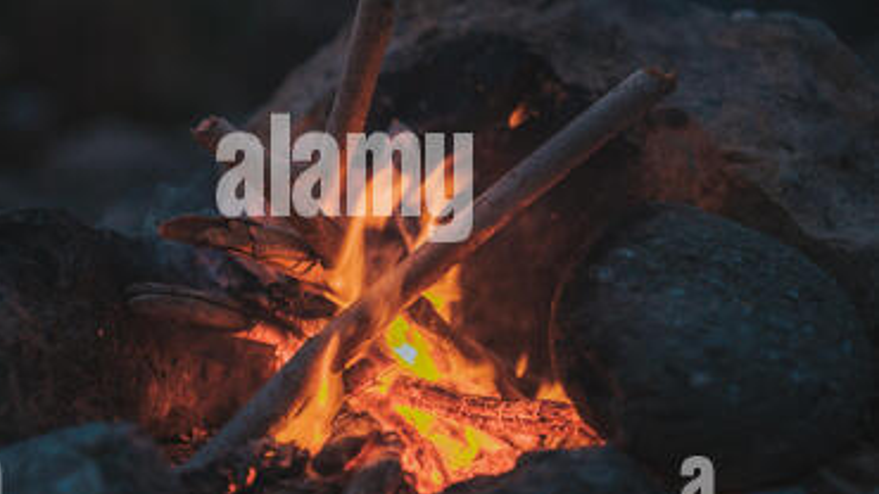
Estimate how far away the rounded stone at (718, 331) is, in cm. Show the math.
Edge pixels: (556, 351), (875, 351)
Real span ≈ 26.2 cm
Span in the image = 875 − 556 = 319 px
Focal length ≈ 3120 px
Depth = focal length × real span ÷ span in the image = 3120 × 26.2 ÷ 319 = 256.3 cm
